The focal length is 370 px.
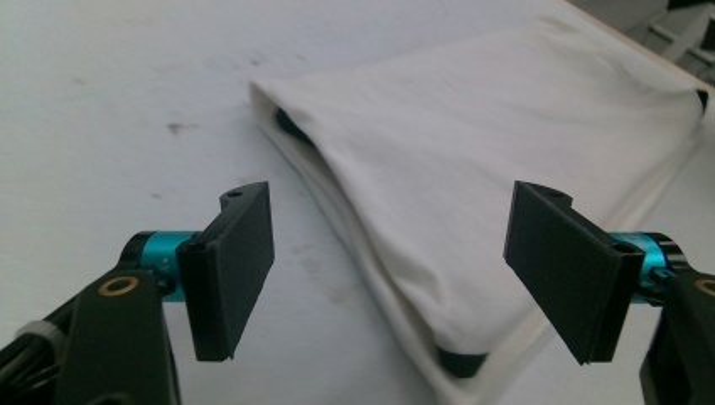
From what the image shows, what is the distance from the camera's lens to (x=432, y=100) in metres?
0.26

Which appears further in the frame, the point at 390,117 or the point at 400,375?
the point at 390,117

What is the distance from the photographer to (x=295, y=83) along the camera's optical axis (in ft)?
0.76

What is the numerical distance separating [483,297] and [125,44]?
242 mm

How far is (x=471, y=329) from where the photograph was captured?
151mm

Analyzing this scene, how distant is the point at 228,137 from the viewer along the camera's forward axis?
0.622ft

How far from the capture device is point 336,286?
15.3 cm

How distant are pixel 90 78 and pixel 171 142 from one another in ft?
0.21

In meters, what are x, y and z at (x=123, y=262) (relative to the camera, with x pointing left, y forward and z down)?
(0.050, 0.078, 0.013)

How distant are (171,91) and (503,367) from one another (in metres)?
0.21

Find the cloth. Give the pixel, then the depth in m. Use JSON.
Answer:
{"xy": [471, 184], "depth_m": 0.207}

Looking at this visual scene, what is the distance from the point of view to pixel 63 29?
0.21 m

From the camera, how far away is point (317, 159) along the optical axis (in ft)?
0.63

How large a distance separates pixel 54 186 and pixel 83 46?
0.10 metres

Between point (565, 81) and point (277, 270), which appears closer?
point (277, 270)

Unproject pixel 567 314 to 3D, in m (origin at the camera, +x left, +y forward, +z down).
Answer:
(-0.047, 0.081, 0.025)

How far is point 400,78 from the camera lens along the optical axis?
26.6 centimetres

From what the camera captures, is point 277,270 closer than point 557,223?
No
